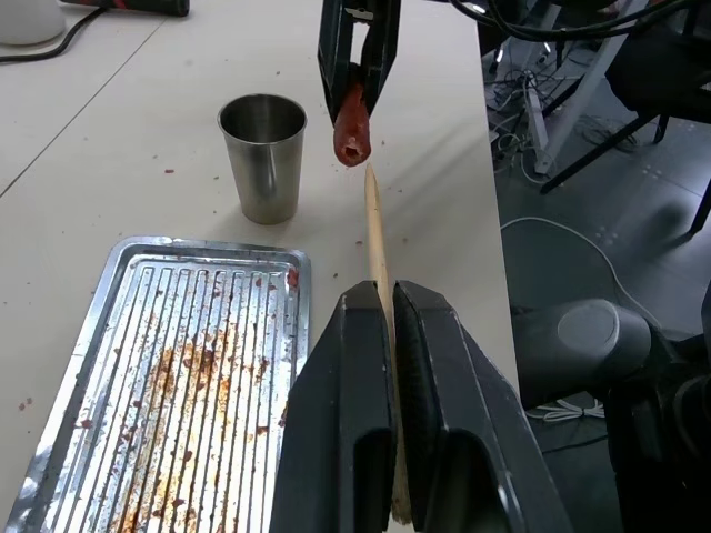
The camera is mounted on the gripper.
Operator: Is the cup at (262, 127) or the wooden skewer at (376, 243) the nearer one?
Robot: the wooden skewer
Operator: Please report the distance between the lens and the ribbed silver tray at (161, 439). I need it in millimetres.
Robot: 238 mm
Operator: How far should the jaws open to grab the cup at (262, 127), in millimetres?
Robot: 49 mm
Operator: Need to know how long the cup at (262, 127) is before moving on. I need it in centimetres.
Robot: 9.4 cm
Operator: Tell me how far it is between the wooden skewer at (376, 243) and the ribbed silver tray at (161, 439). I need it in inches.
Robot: 7.4 in
